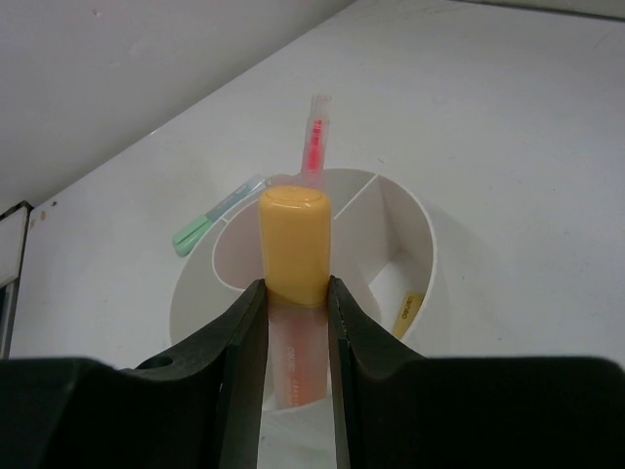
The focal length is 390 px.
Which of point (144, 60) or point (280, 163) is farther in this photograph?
point (144, 60)

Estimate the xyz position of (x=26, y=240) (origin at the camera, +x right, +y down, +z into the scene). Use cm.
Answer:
(-41.8, 0.5, 55.4)

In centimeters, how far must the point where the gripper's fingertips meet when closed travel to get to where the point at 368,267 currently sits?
11.1

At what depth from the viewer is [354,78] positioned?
0.499m

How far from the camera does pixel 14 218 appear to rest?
2.000 ft

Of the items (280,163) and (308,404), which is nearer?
(308,404)

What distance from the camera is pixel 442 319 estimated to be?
246 millimetres

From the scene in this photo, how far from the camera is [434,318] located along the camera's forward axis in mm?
242

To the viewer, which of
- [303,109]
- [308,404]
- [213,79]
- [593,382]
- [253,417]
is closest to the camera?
[593,382]

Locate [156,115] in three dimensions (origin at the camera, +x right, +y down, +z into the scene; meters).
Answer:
(-0.270, -0.208, 0.657)

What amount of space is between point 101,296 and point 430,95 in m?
0.409

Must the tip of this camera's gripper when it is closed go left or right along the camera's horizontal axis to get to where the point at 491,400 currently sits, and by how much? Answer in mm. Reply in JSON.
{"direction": "right", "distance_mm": 19}

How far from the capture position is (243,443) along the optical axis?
0.088 m

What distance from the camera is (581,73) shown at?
34.8 cm

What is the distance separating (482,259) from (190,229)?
272 mm

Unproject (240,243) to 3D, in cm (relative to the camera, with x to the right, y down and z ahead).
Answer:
(-3.9, 0.3, 20.6)

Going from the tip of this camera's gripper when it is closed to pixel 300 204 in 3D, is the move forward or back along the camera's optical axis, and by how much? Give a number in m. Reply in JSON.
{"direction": "back", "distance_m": 0.030}

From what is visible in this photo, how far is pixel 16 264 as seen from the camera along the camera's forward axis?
51.1 centimetres

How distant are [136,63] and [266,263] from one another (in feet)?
1.999

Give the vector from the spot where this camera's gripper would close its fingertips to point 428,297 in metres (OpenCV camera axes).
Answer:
(0.053, 0.006, 0.014)

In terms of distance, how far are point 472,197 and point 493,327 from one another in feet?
0.366

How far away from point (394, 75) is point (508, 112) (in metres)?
0.165

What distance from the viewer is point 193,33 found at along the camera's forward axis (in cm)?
61.9

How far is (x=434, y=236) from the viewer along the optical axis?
175 millimetres

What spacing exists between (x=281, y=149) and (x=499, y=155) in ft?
0.774

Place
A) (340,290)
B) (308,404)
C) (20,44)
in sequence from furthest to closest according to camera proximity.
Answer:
1. (20,44)
2. (308,404)
3. (340,290)
